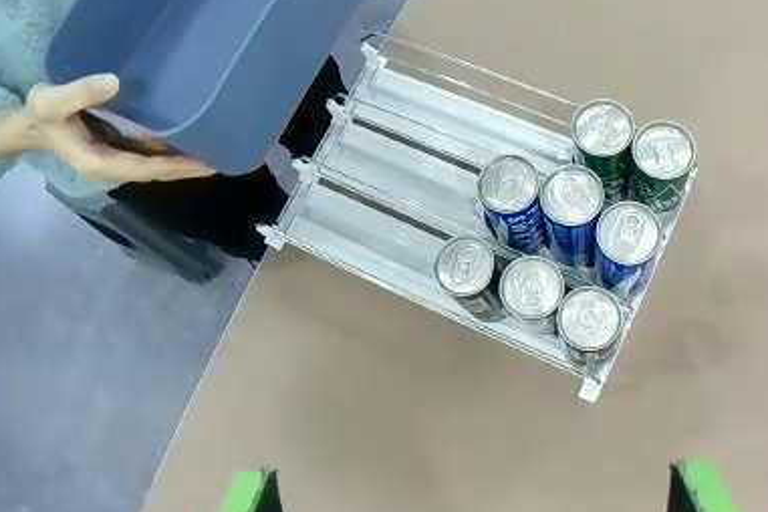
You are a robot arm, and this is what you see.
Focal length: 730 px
Seen from the camera, the green can located at x=664, y=150 lies at a depth of 23 inches.
The distance between the camera and the blue can located at x=627, y=236 comes out to 22 inches.
The true width of the blue can located at x=627, y=236 is 2 inches.
The breadth of the green can located at x=664, y=150 is about 2 inches.
